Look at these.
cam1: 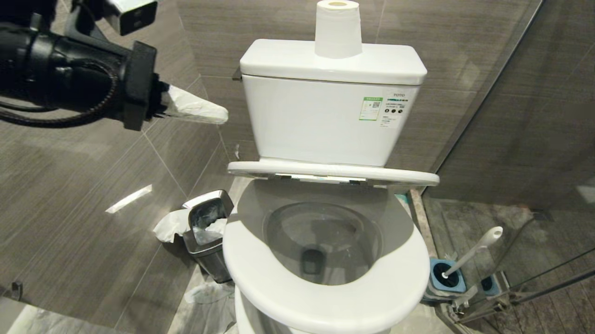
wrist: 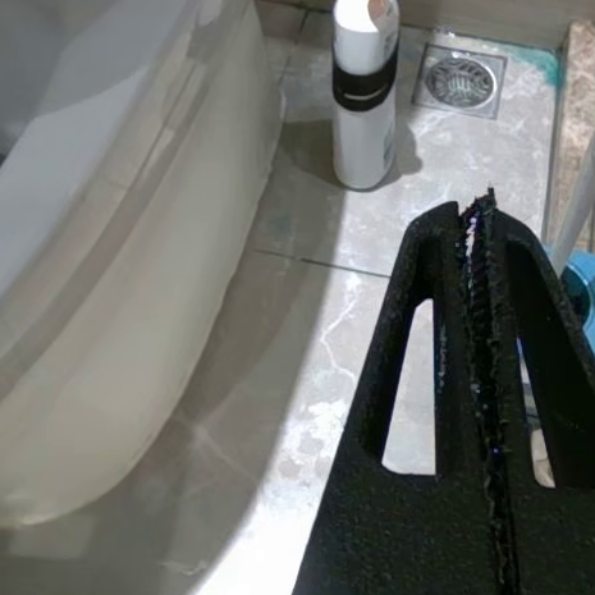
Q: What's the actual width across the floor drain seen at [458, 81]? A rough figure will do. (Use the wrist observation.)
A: 98 millimeters
